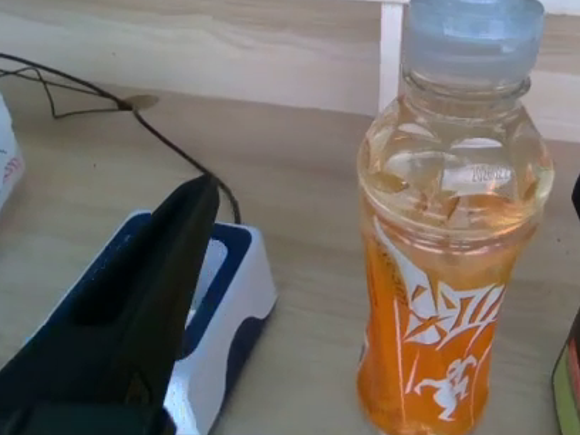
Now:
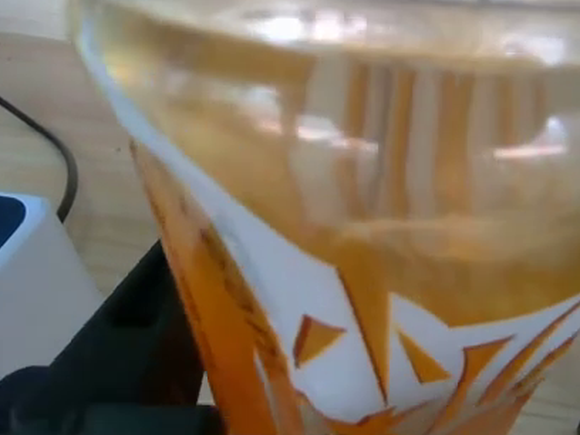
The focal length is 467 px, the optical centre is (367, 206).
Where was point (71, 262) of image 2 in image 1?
[267, 263]
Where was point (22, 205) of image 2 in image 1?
[249, 232]
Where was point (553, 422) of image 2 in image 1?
[538, 369]
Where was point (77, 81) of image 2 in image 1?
[219, 131]
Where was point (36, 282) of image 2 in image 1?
[256, 273]
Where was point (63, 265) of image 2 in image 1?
[264, 265]
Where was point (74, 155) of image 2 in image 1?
[229, 187]
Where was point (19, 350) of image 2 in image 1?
[250, 308]
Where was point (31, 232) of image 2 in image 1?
[256, 248]
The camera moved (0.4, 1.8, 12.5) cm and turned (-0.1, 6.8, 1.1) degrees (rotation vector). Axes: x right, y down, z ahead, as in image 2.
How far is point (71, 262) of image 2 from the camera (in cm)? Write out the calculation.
In image 1: (267, 263)
Lens distortion: small
Without the rotation = (267, 263) rotated by (0.1, -6.8, -1.1) degrees = (208, 267)
Shift in x = 208 - 71 = 137 px
Pixels from centre = 208 - 367 = -159 px
Depth = (focal length * move right - pixels from centre * move ahead) / shift = (467 * 0.4 - (-159) * 12.5) / 137 = (186.8 - (-1987.5)) / 137 = 2174.3 / 137 = 15.9 cm
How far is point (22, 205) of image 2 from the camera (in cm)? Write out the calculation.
In image 1: (249, 232)
Lens distortion: too large to triangulate
Depth ≈ 14.3 cm
